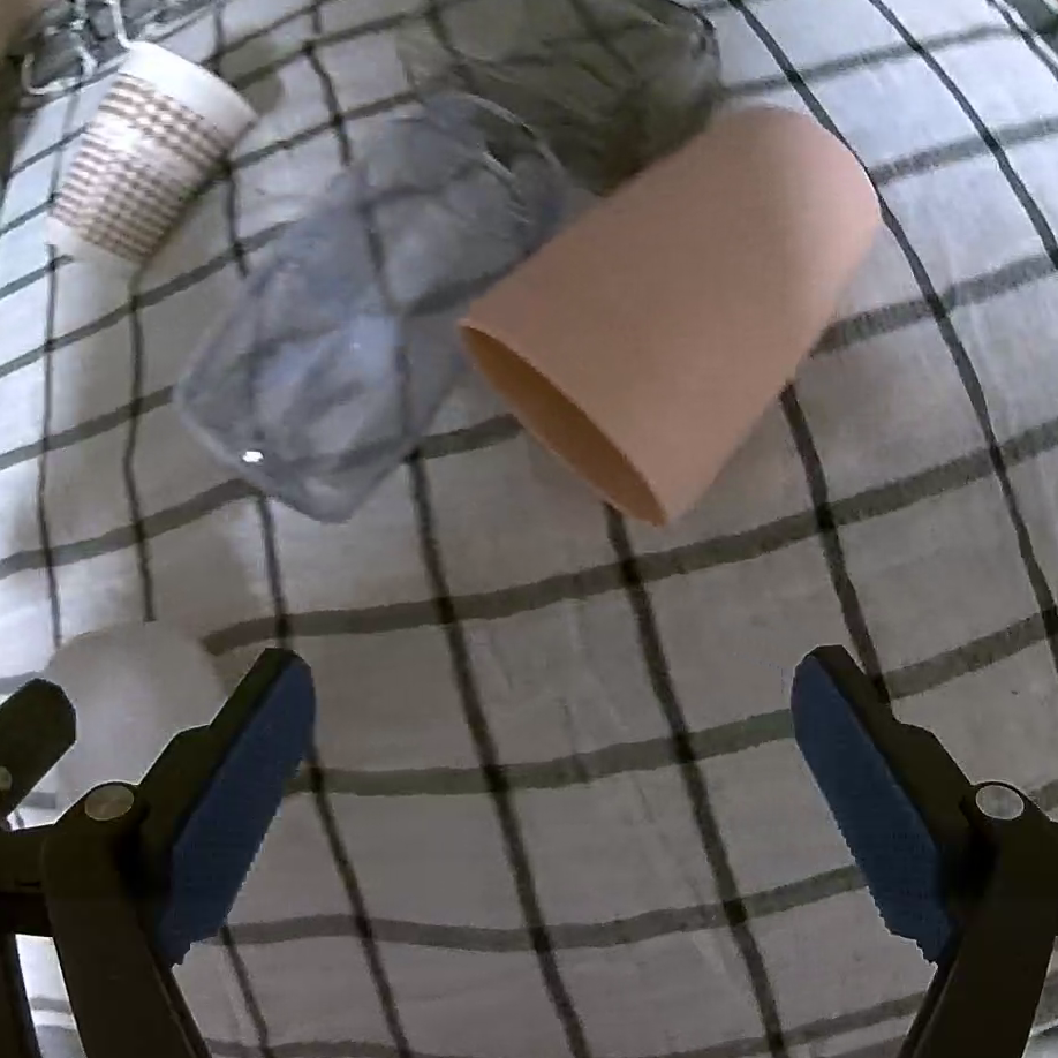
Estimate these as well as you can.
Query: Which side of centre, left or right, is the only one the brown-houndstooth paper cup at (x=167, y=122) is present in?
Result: left
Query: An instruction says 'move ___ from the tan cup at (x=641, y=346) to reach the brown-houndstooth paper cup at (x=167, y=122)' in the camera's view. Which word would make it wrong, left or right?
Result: right
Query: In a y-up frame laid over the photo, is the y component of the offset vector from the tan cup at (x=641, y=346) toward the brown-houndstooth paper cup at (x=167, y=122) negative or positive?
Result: positive
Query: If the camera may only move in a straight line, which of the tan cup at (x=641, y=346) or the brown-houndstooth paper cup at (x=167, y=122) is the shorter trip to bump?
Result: the tan cup
